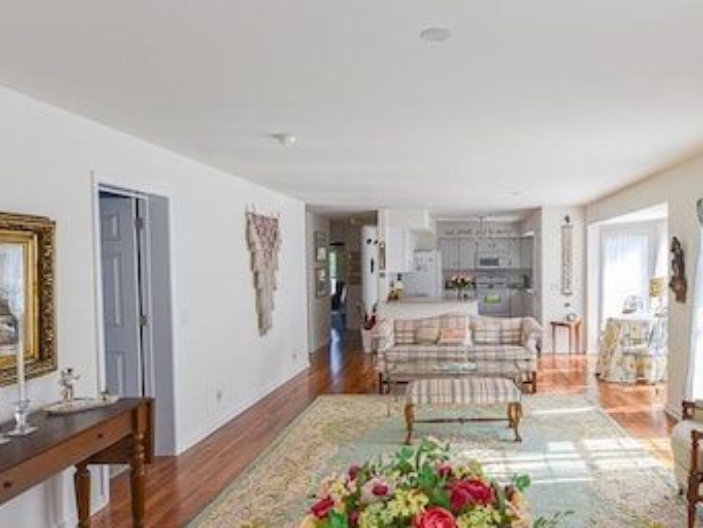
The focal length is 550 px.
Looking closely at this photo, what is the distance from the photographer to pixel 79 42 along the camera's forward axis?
248cm

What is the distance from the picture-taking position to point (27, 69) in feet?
9.32

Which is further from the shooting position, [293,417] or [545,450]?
[293,417]

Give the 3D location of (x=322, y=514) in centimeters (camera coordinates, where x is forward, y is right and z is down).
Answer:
(144, -6, 64)

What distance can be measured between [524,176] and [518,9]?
4.05 m

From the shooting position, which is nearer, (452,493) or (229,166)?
(452,493)

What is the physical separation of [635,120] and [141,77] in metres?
2.89

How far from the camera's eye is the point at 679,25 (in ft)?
6.61

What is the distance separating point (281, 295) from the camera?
24.4ft

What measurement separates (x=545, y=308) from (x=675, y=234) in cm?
388

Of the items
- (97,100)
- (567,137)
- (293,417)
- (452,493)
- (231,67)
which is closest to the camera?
(452,493)

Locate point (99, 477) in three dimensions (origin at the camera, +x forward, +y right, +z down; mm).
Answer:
(3900, -1602, 1404)

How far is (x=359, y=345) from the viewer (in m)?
10.3

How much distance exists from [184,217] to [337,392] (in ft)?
9.34

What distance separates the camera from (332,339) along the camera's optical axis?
10983 mm

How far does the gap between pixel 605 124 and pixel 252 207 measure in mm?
4076

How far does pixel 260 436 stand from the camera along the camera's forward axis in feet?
17.0

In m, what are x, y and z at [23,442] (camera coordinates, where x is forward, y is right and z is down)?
(2.81, -1.48, 0.83)

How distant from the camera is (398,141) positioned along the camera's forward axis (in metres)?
4.20

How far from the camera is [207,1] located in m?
2.05

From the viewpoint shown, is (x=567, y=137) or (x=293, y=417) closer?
(x=567, y=137)

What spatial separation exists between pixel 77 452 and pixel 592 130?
3629 mm

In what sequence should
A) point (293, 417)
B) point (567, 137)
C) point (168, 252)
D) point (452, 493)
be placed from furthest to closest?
1. point (293, 417)
2. point (168, 252)
3. point (567, 137)
4. point (452, 493)
